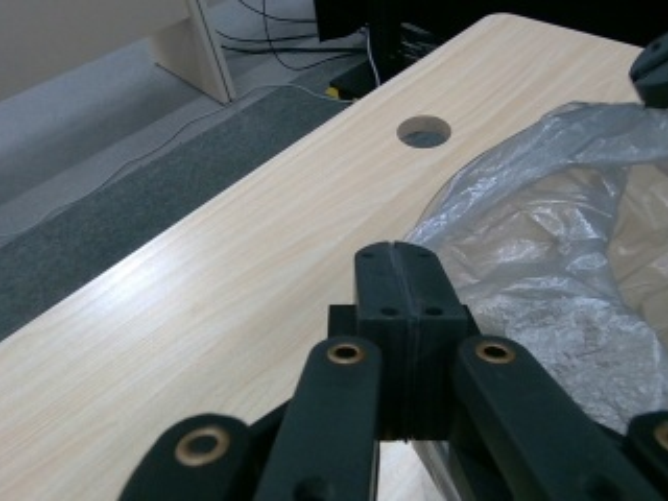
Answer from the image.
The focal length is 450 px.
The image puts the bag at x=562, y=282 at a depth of 12.7cm.
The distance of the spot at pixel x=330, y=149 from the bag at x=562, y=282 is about 31.8cm.
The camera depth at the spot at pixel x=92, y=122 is 173.2cm.
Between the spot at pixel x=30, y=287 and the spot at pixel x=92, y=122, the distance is 76.9cm.
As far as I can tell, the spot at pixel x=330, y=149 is 42.0cm from the camera.
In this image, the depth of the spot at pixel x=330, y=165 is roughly 40.4cm.
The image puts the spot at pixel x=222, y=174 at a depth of 144.5cm.
